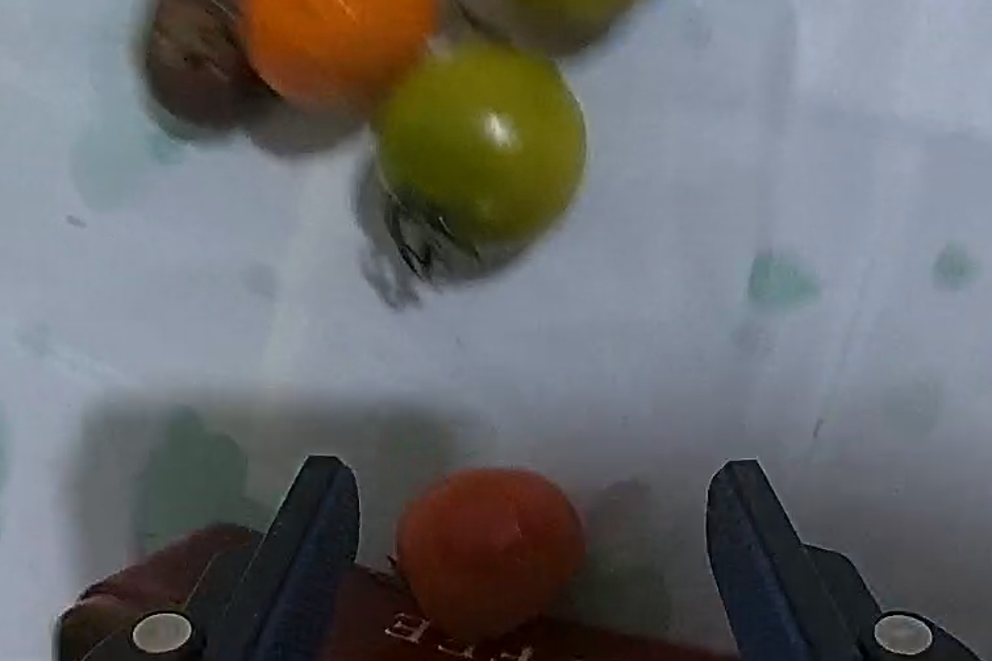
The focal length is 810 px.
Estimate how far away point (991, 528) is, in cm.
13.9
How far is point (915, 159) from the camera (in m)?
0.142
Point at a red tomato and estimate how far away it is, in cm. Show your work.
Position in the image: (492, 540)
Edge pixels: (410, 590), (572, 505)
Size in pixels = √((572 - 410)² + (590 - 505)²) = 183 px
True size ≈ 3.4 cm
Distance from the camera = focal length × true size / size in pixels = 810 × 3.4 / 183 = 15.0 cm
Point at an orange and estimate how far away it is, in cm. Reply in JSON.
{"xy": [338, 17], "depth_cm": 12.7}
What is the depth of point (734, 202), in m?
0.149
